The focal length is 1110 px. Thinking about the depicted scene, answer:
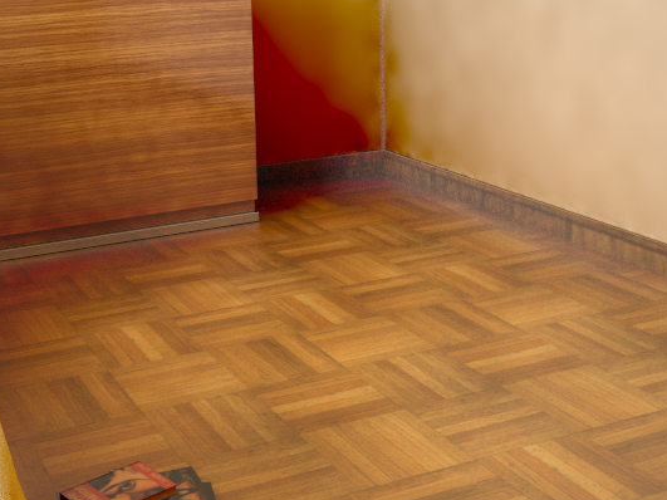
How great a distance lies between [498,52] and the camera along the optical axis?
3.90m

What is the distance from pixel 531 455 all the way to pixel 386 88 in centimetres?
250

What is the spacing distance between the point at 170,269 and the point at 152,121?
54cm

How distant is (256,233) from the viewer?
12.6 ft

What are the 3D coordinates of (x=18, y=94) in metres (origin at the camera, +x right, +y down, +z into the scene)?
(-1.00, -0.49, 3.44)

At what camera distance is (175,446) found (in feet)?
7.75

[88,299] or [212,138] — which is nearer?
[88,299]

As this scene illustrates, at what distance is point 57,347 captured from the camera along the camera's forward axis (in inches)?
113

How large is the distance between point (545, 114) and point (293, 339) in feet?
4.36

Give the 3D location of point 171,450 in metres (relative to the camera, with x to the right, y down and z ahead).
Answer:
(-0.34, 0.41, 2.34)

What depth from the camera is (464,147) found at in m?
4.17

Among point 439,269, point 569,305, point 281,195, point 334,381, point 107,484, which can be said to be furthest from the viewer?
point 281,195

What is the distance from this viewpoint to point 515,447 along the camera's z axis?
7.77 ft

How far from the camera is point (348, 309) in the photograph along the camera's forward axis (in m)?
3.13

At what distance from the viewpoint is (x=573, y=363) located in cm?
278

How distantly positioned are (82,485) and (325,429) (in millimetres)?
591

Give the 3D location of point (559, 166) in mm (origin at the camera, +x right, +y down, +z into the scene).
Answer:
(739, -278, 3720)

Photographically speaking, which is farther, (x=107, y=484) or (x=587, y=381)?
(x=587, y=381)

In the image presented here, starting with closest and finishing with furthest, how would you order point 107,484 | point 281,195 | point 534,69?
point 107,484
point 534,69
point 281,195

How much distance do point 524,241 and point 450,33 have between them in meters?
0.89

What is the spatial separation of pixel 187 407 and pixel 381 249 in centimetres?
127

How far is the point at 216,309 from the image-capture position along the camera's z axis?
3.13m

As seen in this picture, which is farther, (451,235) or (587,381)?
(451,235)
